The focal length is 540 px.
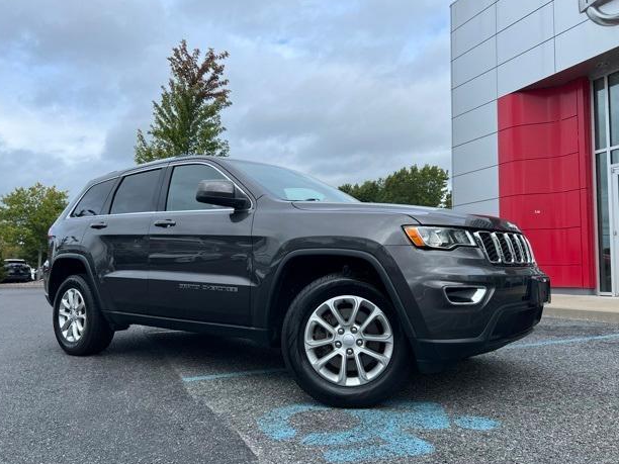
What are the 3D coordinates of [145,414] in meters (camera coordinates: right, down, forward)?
(-1.00, 1.12, 3.31)

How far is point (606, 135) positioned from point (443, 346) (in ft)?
34.8

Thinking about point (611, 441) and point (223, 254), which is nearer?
point (611, 441)

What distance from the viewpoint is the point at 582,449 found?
2650 millimetres

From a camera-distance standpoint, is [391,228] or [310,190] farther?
[310,190]

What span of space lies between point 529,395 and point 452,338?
0.93 metres

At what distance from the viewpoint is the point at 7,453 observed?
2.75 meters

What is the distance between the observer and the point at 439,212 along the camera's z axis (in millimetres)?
3382

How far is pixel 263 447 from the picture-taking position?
275cm

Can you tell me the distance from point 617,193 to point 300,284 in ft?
32.7

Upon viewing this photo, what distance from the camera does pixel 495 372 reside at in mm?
4216

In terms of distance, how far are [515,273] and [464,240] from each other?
44 centimetres

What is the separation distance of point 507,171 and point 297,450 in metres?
11.9

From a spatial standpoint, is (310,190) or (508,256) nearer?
(508,256)

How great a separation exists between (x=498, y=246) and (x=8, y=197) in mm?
48811

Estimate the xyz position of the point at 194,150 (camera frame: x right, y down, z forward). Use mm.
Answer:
(-3662, -2613, 17323)

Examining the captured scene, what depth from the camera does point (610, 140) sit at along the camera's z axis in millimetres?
11556

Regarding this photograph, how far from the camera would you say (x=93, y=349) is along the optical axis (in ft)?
16.9

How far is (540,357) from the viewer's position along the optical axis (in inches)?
190

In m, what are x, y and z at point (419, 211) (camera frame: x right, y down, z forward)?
(0.68, -0.12, 3.34)

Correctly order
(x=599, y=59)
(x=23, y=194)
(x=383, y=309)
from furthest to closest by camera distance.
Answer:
(x=23, y=194) > (x=599, y=59) > (x=383, y=309)

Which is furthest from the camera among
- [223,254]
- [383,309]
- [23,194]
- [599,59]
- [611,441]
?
[23,194]

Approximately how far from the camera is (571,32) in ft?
38.0
